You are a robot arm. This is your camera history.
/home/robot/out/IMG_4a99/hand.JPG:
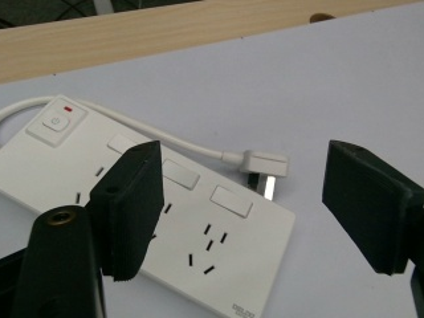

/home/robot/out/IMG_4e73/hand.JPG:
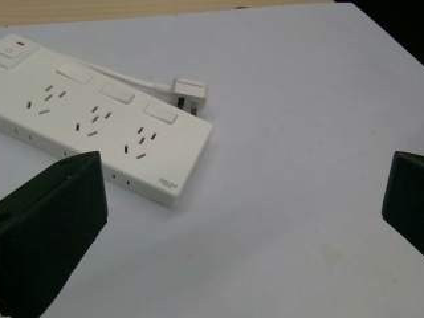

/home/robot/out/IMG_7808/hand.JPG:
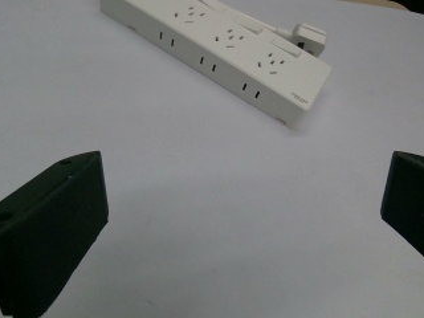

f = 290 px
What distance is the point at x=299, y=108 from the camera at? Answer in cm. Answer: 22.7 cm
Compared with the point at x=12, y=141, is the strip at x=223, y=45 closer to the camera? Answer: no
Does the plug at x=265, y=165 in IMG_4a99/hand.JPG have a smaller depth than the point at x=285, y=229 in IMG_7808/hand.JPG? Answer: no
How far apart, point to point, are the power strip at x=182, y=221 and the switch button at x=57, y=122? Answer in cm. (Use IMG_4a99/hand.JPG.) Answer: 12.2 cm
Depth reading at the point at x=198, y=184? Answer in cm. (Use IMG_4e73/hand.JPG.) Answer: 26.3 cm
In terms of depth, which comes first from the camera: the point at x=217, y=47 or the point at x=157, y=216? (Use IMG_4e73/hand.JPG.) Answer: the point at x=157, y=216
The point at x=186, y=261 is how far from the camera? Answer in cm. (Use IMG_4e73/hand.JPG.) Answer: 22.5 cm
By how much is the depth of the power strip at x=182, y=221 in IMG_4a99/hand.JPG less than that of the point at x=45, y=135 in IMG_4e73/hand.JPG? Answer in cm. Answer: 3.1 cm
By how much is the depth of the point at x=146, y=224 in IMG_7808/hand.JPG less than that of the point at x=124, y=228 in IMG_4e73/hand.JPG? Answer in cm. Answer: 6.7 cm
